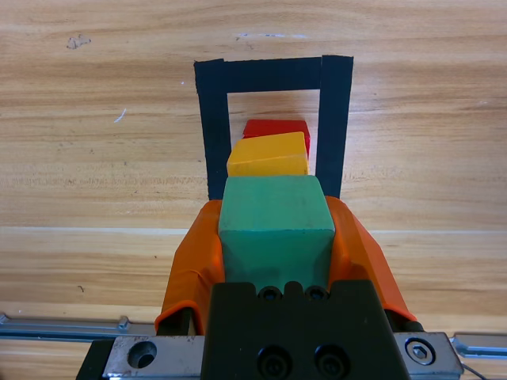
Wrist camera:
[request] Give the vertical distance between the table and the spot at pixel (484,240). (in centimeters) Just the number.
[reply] 0.0
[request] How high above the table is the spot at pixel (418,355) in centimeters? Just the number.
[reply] 17.0
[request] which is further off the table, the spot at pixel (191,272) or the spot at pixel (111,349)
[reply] spot at pixel (111,349)
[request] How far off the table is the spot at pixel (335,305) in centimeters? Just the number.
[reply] 16.3
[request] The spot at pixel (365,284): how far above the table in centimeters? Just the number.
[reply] 15.6
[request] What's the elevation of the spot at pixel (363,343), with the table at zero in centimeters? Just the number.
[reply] 17.4
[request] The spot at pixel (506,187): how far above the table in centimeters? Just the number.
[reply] 0.0
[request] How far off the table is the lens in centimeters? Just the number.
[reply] 21.8
